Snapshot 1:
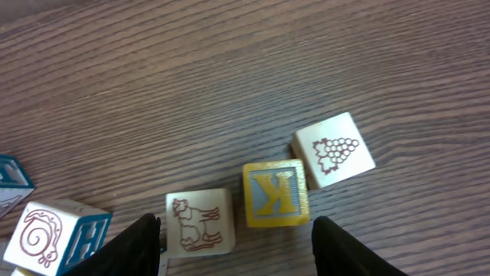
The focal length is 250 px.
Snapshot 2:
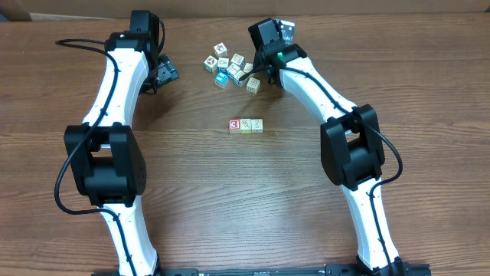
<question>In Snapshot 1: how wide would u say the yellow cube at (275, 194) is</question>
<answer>The estimated width of the yellow cube at (275, 194) is 29 mm.</answer>
